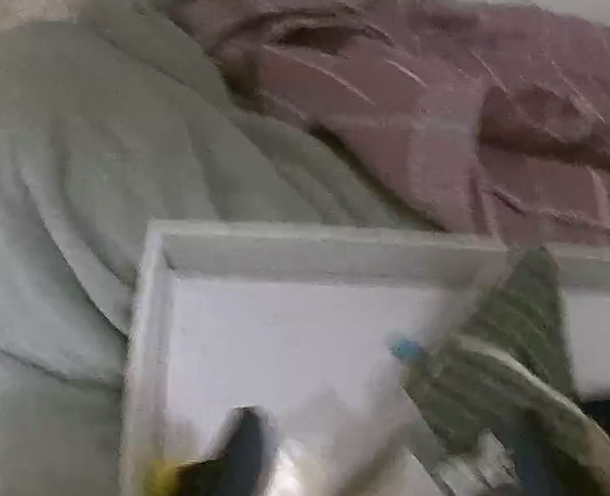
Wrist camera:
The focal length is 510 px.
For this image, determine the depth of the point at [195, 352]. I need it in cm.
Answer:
Roughly 21.4 cm.
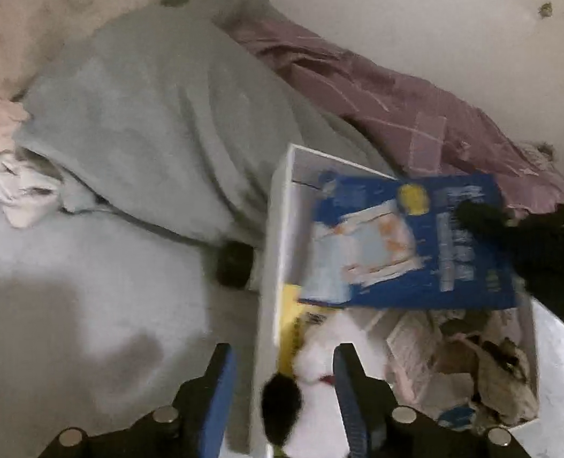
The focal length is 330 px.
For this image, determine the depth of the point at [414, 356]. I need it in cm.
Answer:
Roughly 17.5 cm.
